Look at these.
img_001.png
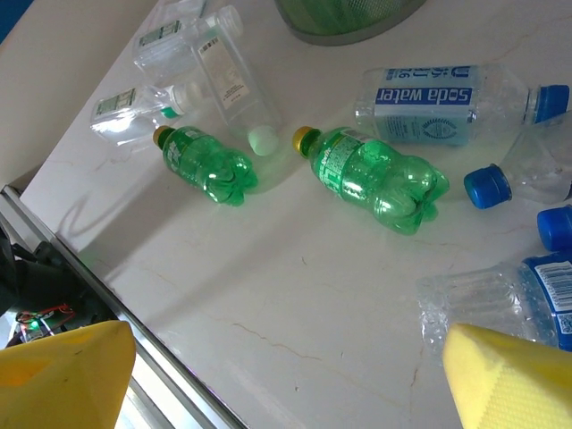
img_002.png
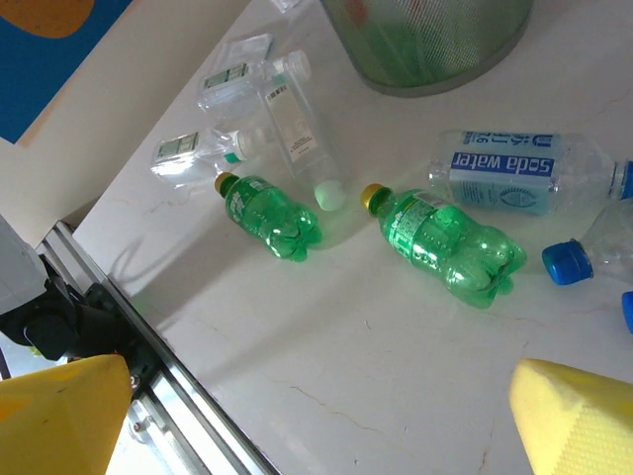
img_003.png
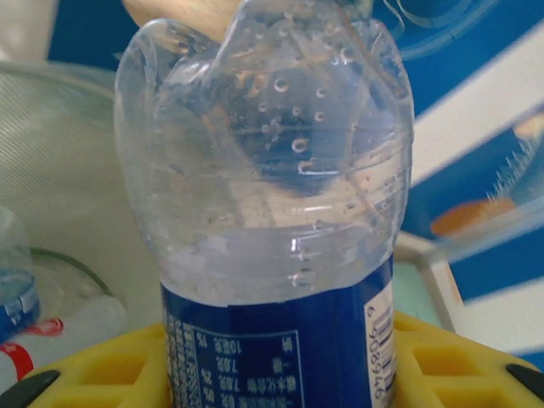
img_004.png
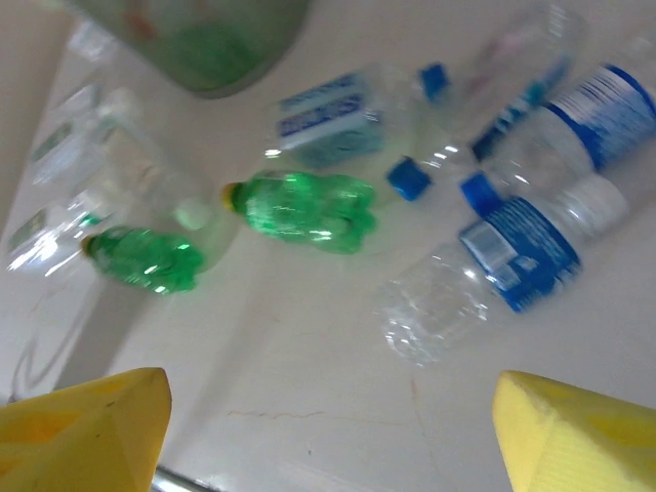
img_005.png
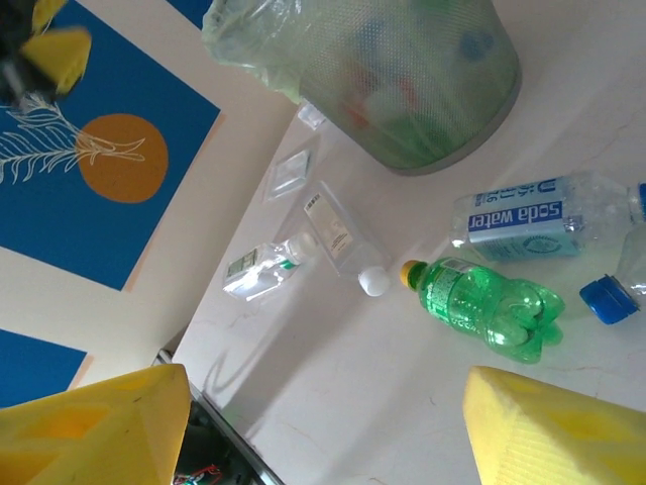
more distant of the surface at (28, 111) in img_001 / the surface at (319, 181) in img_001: the surface at (28, 111) in img_001
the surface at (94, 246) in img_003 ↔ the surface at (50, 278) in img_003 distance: 6.9 cm
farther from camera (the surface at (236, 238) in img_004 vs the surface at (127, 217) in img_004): the surface at (127, 217) in img_004
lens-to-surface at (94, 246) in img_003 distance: 39.4 cm
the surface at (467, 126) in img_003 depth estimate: 48.4 cm
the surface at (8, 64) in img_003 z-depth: 22.7 cm
